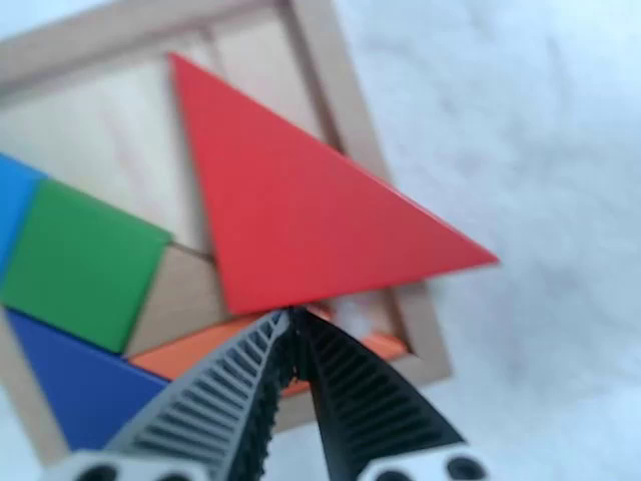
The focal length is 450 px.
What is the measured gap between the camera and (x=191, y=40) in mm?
115

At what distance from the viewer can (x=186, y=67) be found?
112 millimetres

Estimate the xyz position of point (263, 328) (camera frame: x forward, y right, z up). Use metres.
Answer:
(0.119, -0.012, -0.024)

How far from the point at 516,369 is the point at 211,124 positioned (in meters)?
0.109

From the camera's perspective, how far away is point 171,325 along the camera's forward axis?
12.6 cm

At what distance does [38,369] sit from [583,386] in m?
0.157

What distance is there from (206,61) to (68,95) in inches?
1.44

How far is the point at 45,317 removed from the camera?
12.3 centimetres

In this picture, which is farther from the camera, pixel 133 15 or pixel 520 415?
pixel 520 415

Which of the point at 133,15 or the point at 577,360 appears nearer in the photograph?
the point at 133,15

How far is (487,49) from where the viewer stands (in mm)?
117

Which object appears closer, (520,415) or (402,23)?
(402,23)

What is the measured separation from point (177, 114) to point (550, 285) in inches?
4.41

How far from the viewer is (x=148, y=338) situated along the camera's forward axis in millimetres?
126

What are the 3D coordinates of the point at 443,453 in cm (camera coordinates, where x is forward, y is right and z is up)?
(7.8, 2.3, -3.7)

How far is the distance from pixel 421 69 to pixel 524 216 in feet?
0.160

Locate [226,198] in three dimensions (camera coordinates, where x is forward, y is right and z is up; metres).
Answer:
(0.118, -0.022, 0.009)

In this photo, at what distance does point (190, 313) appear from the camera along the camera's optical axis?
125 mm

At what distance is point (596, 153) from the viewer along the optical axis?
4.81 inches

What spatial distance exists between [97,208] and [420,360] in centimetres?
9.5

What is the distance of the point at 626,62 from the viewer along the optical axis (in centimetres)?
11.8
